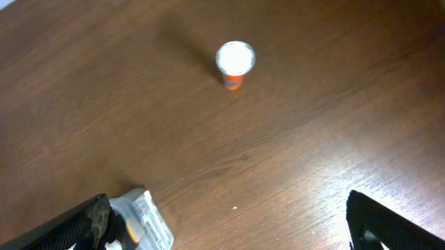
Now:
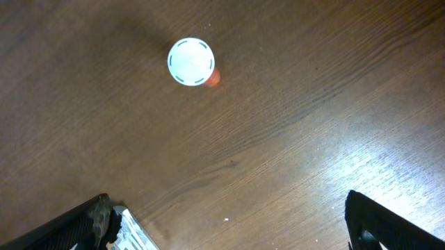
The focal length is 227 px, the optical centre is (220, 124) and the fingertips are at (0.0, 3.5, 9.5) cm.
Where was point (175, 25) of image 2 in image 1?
[207, 38]
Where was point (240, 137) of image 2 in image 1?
[253, 135]
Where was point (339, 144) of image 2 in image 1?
[335, 147]
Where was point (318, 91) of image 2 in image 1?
[320, 101]
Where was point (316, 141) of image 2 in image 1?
[316, 143]
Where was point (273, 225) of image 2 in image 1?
[276, 216]
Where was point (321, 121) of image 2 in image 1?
[321, 126]
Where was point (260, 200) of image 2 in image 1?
[266, 191]
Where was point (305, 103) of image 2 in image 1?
[309, 110]
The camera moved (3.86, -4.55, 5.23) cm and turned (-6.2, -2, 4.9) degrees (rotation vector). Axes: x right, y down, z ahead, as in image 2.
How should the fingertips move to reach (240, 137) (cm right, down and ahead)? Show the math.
Match in image 1: (253, 135)
Lens distortion: small
Corrected for the turn = (253, 135) rotated by (6.2, 2, -4.9) degrees = (261, 107)
Parallax in y = 107 - 137 = -30 px
Pixels from centre = 107 - 124 = -17 px
Depth = (focal length * move down - pixels from centre * move ahead) / parallax = (227 * (-4.55) - (-17) * 5.23) / (-30) = (-1032.85 - (-88.91)) / (-30) = -943.94 / (-30) = 31.5 cm
Right of the camera = (x - centre x) * depth / focal length = (240 - 220) * 31.5 / 227 = 2.8 cm
Down from the camera = (y - centre y) * depth / focal length = (137 - 124) * 31.5 / 227 = 1.8 cm
From the fingertips = (right, down, depth) - fingertips = (2.8, 1.8, 31.5) - (0.0, 3.5, 9.5) = (2.8, -1.7, 22.0) cm
Would the fingertips close on that exact spot? no
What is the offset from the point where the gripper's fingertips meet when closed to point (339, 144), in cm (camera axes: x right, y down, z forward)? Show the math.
Match in image 1: (335, 147)
Lens distortion: small
Corrected for the turn = (335, 147) rotated by (6.2, 2, -4.9) degrees = (345, 112)
Parallax in y = 112 - 144 = -32 px
Pixels from centre = 112 - 124 = -12 px
Depth = (focal length * move down - pixels from centre * move ahead) / parallax = (227 * (-4.55) - (-12) * 5.23) / (-32) = (-1032.85 - (-62.76)) / (-32) = -970.09 / (-32) = 30.3 cm
Right of the camera ≈ 16.1 cm
Down from the camera ≈ 2.8 cm
From the fingertips = (right, down, depth) - fingertips = (16.1, 2.8, 30.3) - (0.0, 3.5, 9.5) = (16.1, -0.7, 20.8) cm
Would the fingertips close on that exact spot? no
